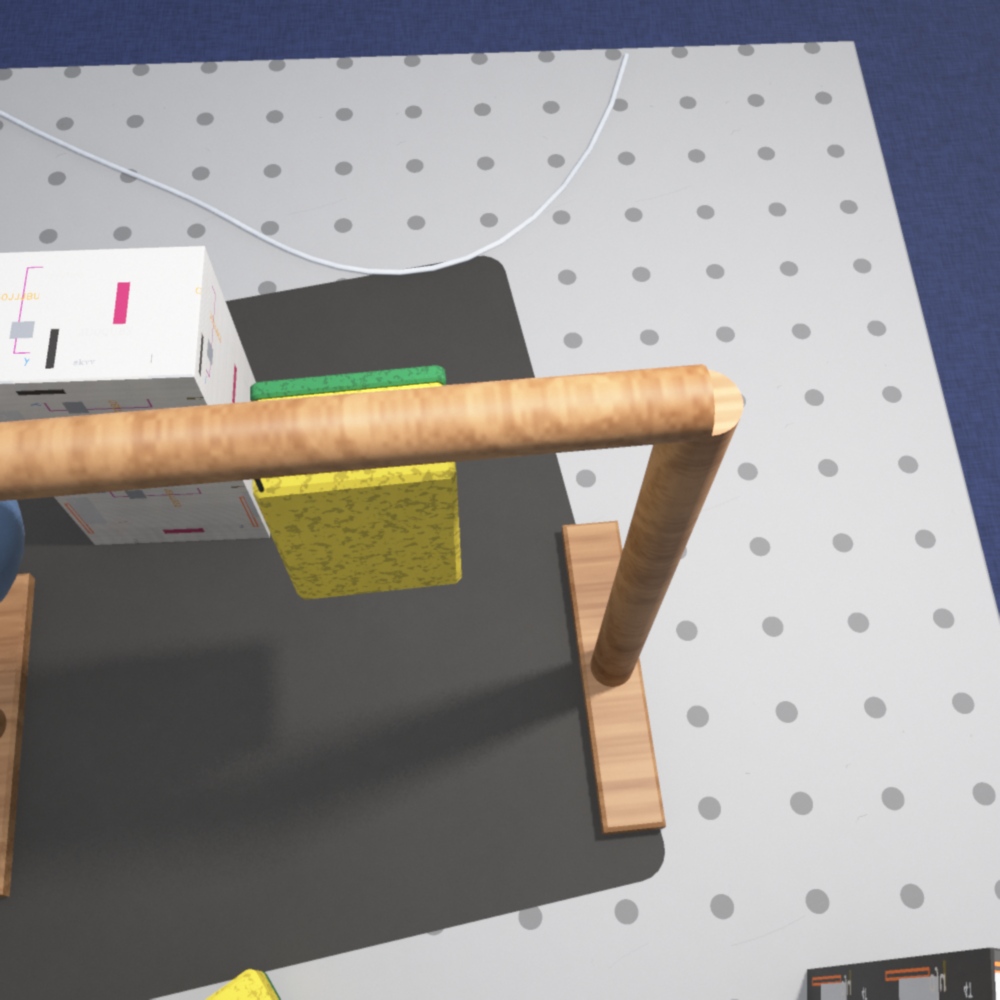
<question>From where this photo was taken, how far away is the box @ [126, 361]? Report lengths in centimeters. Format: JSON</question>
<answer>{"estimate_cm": 44.6}</answer>
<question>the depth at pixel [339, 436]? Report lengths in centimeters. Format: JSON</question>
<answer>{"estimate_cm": 29.8}</answer>
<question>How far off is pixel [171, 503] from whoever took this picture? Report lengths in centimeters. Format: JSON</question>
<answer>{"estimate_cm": 55.1}</answer>
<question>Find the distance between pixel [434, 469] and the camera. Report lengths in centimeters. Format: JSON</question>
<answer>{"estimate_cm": 33.9}</answer>
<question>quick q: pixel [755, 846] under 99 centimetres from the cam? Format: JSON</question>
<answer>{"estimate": true}</answer>
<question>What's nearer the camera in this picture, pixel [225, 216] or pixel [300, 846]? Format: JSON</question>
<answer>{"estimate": "pixel [300, 846]"}</answer>
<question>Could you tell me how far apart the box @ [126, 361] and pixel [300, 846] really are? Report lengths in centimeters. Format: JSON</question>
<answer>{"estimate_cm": 24.5}</answer>
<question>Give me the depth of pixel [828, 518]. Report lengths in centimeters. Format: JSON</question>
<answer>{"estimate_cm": 60.5}</answer>
